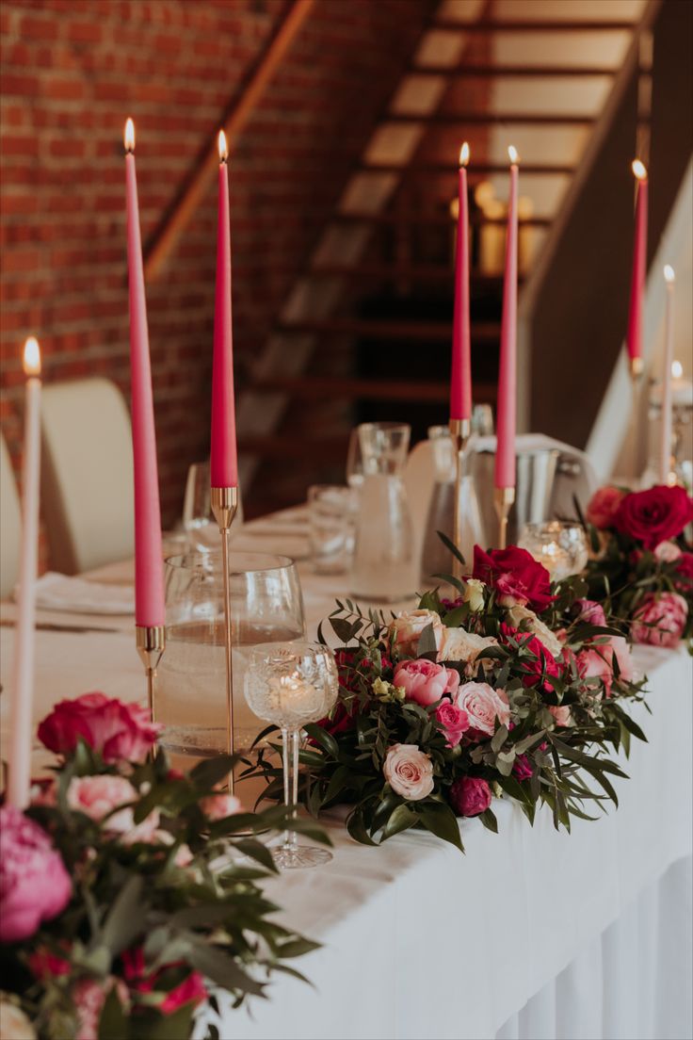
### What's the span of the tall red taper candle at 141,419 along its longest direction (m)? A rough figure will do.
I'd guess 0.3 metres.

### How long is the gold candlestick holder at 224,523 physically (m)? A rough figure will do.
It's 0.2 metres long.

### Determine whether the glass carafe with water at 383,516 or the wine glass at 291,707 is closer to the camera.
The wine glass is in front.

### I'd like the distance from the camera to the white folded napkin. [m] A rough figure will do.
2.3 metres or so.

